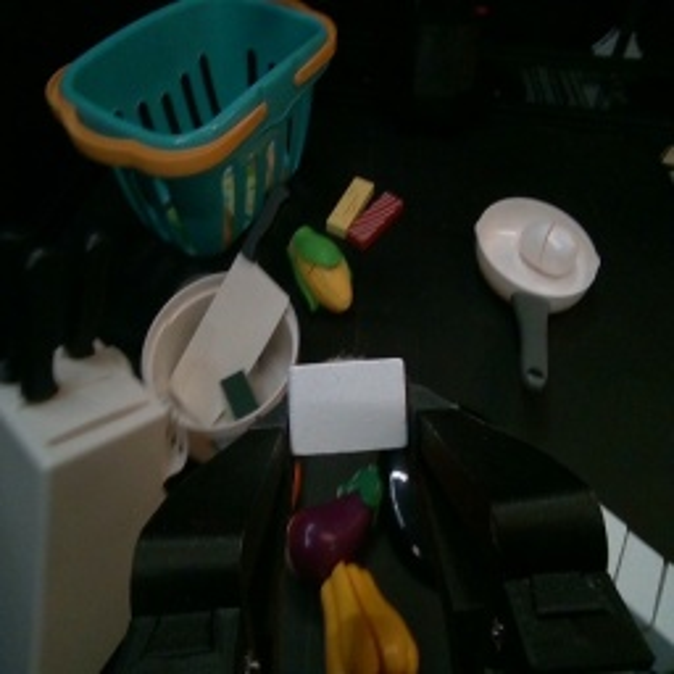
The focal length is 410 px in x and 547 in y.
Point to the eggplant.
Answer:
(330, 538)

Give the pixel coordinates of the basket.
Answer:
(188,106)

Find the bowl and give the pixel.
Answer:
(167, 343)

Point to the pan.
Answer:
(533, 256)

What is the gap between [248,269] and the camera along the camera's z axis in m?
0.315

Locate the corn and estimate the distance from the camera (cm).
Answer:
(319,264), 36.7 cm
